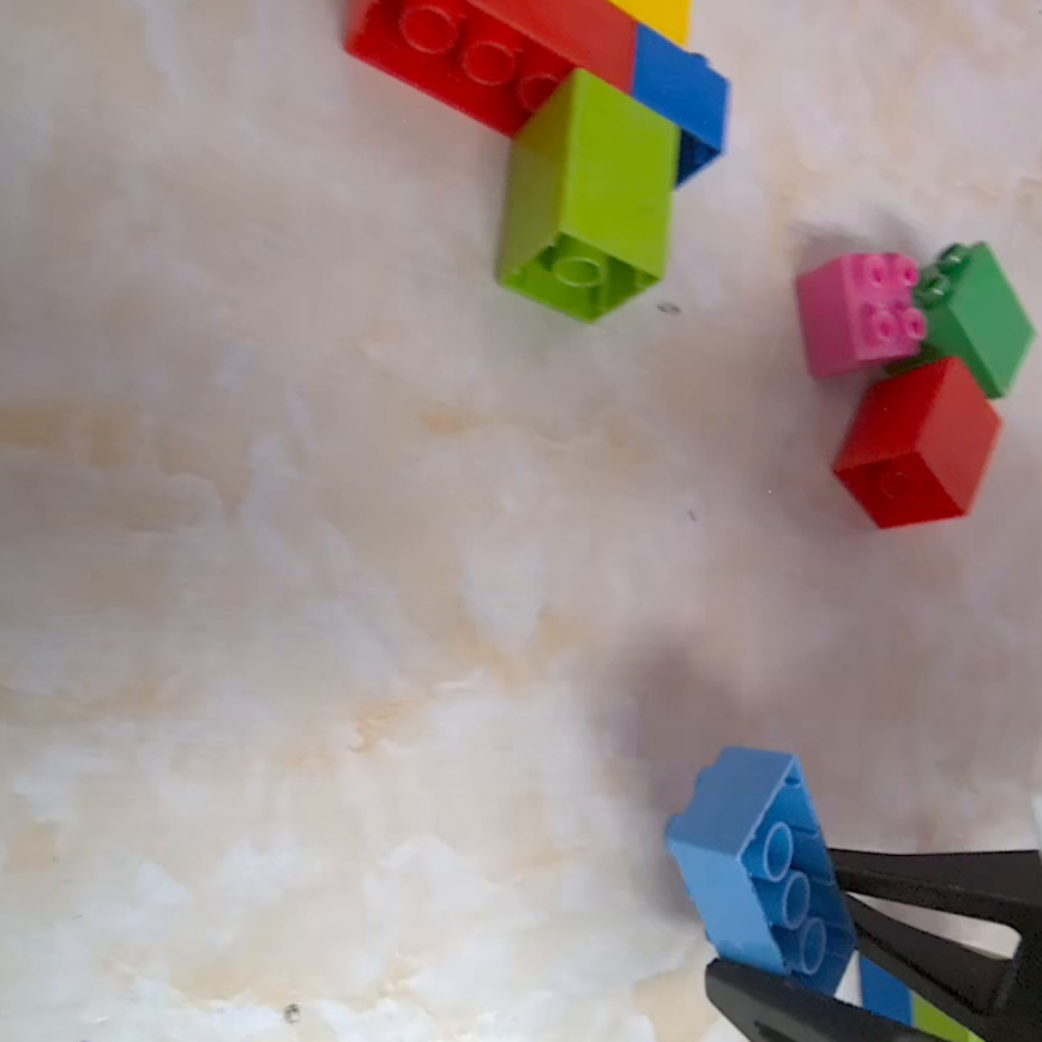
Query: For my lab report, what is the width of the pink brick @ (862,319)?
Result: 3.6 centimetres
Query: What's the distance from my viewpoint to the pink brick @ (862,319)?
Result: 25.5 centimetres
